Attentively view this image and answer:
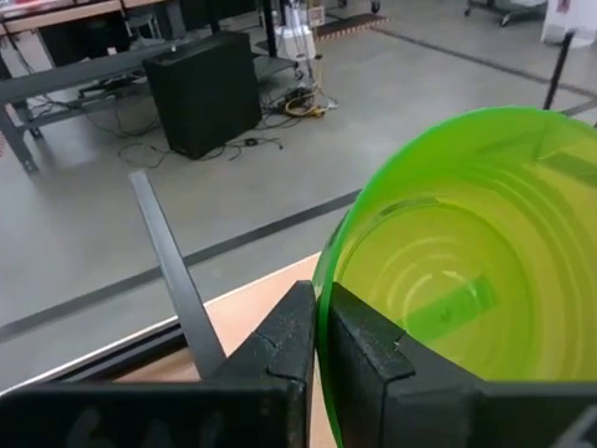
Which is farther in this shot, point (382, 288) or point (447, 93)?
point (447, 93)

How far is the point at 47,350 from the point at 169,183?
1.094m

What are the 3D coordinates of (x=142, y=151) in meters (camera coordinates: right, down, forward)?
(-1.022, -0.475, 2.588)

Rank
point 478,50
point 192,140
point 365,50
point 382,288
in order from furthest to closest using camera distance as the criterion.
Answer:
1. point 365,50
2. point 478,50
3. point 192,140
4. point 382,288

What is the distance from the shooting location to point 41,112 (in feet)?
8.676

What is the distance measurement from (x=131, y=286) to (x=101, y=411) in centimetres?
175.0

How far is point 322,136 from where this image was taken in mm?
2508

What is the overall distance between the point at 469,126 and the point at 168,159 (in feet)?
8.292

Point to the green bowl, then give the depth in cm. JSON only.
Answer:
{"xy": [501, 260], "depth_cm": 14.9}

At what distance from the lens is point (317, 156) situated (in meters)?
2.319

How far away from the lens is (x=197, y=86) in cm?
221.6

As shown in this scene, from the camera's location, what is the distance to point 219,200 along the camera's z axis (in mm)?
2061

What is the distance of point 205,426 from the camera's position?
0.117 feet

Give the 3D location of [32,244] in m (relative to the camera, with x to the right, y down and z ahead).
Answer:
(-1.318, 0.102, 1.926)

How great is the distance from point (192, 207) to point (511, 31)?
11.000 feet

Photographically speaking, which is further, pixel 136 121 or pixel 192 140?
pixel 136 121

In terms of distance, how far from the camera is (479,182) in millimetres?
138

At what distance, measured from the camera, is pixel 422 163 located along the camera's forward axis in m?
0.125
